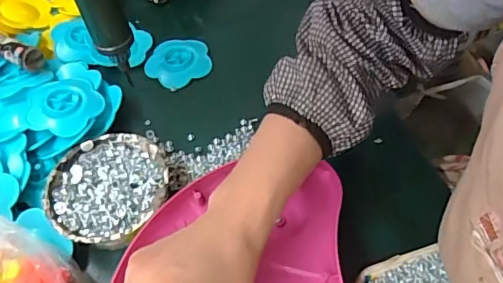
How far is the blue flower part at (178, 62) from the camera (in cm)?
60.3
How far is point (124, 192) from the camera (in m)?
0.451
